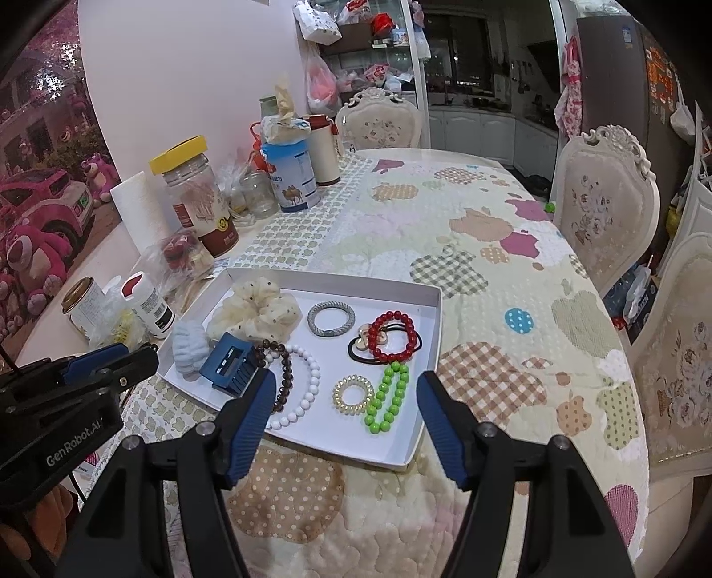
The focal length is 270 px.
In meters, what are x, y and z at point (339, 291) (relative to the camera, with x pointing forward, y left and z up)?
(0.371, 0.005, 0.017)

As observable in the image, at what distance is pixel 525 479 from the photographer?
60 mm

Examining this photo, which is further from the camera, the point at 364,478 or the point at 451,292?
the point at 451,292

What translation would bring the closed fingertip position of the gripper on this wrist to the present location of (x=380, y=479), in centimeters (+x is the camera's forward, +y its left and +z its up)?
(7.4, -3.2, -11.9)

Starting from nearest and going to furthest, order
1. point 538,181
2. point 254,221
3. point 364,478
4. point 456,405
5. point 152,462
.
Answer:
1. point 152,462
2. point 456,405
3. point 364,478
4. point 254,221
5. point 538,181

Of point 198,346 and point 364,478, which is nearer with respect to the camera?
point 364,478

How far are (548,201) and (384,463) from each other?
8.088 ft

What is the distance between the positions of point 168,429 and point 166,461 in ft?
0.91

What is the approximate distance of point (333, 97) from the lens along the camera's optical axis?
1160 mm

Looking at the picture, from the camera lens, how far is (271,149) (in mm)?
490

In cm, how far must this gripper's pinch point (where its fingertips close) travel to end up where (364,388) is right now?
14.6

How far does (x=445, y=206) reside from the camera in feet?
1.69

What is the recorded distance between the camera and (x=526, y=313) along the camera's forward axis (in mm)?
296

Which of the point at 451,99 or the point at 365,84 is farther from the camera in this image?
the point at 451,99

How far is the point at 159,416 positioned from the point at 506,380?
0.42 m

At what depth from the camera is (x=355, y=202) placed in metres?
0.58

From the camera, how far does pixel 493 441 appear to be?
69 millimetres

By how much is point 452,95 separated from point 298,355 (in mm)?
3796

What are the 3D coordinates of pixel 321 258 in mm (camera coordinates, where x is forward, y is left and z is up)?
(447, 36, 75)

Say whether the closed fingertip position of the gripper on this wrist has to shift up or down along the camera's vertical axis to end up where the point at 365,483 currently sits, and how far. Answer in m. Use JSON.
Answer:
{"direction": "down", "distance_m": 0.123}

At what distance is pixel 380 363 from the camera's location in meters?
0.29

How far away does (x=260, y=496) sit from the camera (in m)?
0.20

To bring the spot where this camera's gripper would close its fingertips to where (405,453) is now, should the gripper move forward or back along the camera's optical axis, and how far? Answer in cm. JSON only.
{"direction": "forward", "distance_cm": 8.7}

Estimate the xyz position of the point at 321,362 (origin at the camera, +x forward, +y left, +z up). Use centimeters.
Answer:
(30.2, 2.5, -6.5)

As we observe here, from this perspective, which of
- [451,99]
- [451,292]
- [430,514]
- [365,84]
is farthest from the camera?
[451,99]

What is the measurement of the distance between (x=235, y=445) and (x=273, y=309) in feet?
0.87

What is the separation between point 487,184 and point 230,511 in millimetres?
796
